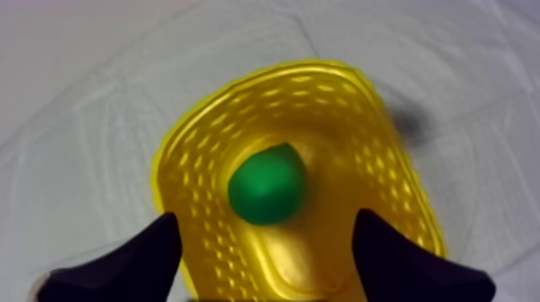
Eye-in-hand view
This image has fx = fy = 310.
Estimate depth: pixel (491,34). Answer in m. Tell me briefly.
The distance from the camera to pixel (491,34) is 0.302 metres.
Range to pixel (418,57)? Answer in m. Tell me briefly.
From the lens, pixel (418,57) is about 0.313 metres away.
Give the pixel coordinates of the basket. Write "none" for anything that's not in the picture.
(202,161)
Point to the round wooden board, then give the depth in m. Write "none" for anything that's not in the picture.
none
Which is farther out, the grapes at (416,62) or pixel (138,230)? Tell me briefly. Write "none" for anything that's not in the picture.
none
